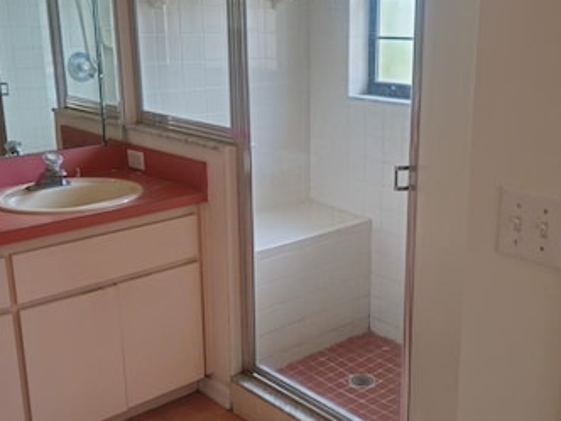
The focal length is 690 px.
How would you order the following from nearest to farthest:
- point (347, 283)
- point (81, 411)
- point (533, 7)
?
1. point (533, 7)
2. point (81, 411)
3. point (347, 283)

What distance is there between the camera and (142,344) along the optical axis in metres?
2.47

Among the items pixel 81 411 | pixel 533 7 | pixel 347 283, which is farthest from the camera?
pixel 347 283

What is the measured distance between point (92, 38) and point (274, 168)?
36.2 inches

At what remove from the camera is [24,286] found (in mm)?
2143

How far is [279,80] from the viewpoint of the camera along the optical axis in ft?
10.1

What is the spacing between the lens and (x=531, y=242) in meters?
1.11

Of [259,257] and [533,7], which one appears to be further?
[259,257]

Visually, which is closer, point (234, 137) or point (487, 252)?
point (487, 252)

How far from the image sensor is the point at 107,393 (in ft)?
7.91

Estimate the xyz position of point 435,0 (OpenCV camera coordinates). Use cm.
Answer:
(32, -44, 142)

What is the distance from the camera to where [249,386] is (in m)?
2.54

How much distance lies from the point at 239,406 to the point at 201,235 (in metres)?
0.65

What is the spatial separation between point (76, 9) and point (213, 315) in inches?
50.7

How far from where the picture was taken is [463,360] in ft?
4.20

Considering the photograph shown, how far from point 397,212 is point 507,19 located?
1828 mm

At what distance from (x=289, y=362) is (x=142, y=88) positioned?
1.27 m

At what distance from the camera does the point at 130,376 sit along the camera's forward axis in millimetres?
2464

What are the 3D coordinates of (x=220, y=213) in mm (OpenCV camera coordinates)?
(-209, 12, 2472)

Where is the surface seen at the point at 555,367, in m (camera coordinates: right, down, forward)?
(0.46, 0.26, 1.12)

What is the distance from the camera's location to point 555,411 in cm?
114

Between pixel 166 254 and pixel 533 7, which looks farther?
pixel 166 254

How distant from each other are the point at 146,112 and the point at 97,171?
31cm
